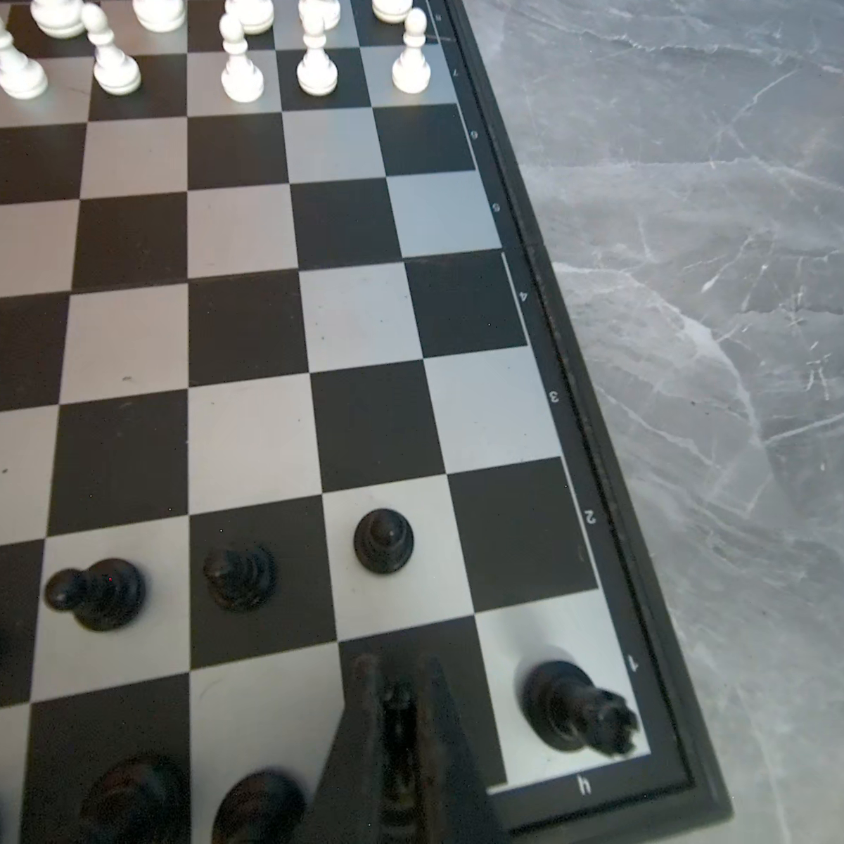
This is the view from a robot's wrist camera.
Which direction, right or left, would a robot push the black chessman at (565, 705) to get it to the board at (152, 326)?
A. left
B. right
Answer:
A. left
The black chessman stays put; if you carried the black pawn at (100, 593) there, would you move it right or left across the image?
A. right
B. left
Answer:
A. right
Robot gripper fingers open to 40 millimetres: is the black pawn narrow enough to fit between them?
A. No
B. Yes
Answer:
B. Yes
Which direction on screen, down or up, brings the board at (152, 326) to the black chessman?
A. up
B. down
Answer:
B. down
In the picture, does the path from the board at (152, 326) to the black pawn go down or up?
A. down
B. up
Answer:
A. down
